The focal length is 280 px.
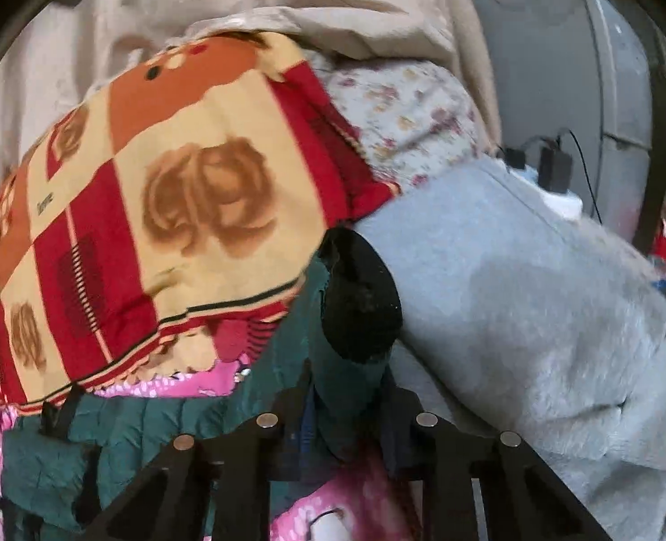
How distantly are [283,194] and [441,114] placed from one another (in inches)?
11.61

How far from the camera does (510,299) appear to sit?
135 mm

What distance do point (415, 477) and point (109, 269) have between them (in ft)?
1.391

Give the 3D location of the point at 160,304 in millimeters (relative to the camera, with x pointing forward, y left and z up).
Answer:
(306, 221, -39)

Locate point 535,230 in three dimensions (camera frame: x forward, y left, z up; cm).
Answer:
(17.3, -15.6, 3.5)

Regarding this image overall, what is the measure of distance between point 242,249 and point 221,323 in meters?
0.089

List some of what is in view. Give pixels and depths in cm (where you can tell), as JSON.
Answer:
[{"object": "grey fleecy blanket", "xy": [539, 302], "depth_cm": 12.4}, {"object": "grey appliance", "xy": [562, 59]}, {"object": "jacket", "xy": [126, 432]}]

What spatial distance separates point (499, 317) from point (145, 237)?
38.7cm

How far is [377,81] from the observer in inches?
14.06

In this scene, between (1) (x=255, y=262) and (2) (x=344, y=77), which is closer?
(1) (x=255, y=262)

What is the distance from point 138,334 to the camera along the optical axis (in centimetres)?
30.4

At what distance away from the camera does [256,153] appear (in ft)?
0.912

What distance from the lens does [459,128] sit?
1.245 ft

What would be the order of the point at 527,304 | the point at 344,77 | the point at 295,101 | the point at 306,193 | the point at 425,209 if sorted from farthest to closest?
the point at 344,77 > the point at 295,101 > the point at 306,193 > the point at 425,209 > the point at 527,304

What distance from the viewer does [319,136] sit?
286mm

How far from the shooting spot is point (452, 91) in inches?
14.72

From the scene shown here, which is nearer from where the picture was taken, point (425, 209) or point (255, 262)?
point (425, 209)

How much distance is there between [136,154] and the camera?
29.6 cm
